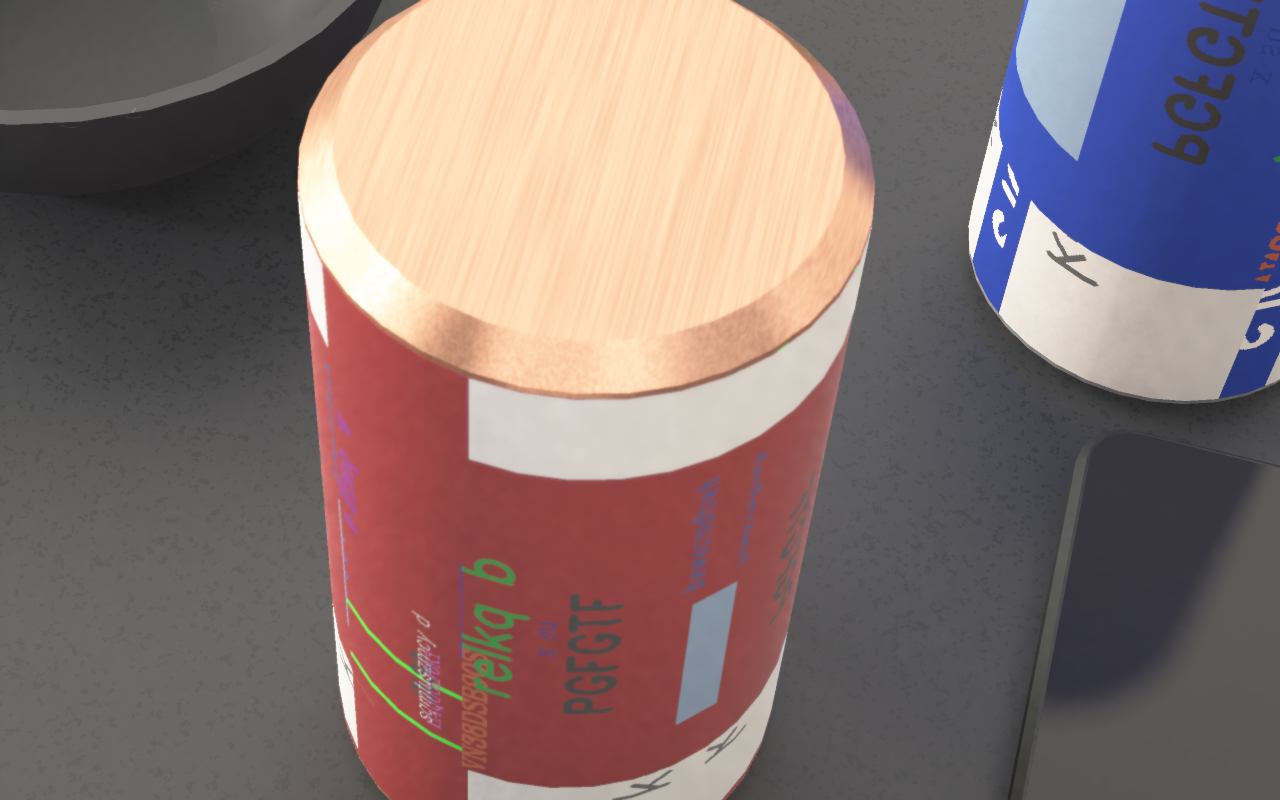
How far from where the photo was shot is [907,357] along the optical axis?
1.332ft

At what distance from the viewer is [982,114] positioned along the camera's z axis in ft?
1.453

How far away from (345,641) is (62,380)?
0.309 ft

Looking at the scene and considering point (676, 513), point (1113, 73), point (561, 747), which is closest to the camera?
point (676, 513)

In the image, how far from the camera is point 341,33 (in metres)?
0.388

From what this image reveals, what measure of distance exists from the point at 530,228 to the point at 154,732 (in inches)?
5.26

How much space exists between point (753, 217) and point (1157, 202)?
0.404 ft

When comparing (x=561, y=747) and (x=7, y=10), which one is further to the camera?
(x=7, y=10)

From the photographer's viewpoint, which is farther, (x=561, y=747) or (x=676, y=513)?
(x=561, y=747)

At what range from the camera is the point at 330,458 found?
292mm

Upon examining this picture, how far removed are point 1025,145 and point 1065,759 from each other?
0.099 metres

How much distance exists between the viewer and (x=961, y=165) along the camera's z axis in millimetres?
434

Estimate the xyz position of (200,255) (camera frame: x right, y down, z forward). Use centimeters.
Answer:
(-7.7, -2.5, 41.1)

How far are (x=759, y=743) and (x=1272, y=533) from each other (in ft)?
0.307

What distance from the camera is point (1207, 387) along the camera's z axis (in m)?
0.395

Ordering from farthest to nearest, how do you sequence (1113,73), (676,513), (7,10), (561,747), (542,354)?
(7,10), (1113,73), (561,747), (676,513), (542,354)

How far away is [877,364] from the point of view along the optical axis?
40.5 centimetres

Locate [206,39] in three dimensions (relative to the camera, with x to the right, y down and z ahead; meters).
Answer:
(-0.081, -0.067, 0.437)

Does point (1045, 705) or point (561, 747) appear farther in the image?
point (1045, 705)

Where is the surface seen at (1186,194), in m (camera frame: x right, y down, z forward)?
(0.084, -0.031, 0.359)

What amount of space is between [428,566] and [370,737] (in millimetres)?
60

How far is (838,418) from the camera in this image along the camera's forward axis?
1.303 ft

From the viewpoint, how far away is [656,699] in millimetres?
305
